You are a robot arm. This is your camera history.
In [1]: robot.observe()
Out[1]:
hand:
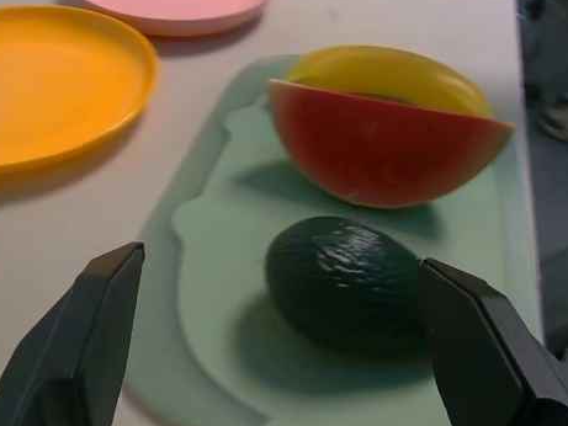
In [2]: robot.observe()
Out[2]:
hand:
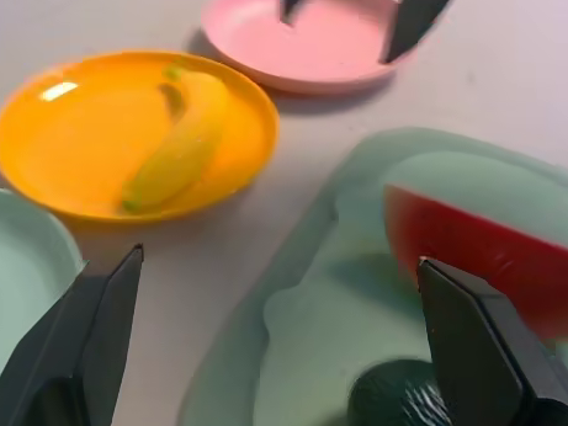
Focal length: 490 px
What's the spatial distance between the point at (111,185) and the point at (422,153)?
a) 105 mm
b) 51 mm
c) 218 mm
c
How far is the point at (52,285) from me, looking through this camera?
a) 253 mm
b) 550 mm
a
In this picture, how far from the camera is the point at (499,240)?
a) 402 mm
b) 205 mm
b
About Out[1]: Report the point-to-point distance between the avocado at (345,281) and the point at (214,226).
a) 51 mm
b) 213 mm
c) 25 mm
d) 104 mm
d
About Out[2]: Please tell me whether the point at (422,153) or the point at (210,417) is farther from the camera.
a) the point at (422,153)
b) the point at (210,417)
a
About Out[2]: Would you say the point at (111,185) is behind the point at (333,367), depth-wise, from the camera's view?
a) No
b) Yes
b
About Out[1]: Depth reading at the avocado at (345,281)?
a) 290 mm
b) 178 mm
b
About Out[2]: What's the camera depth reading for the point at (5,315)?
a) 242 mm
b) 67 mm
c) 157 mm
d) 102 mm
a
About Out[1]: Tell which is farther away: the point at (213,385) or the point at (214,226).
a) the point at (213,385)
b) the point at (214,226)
b
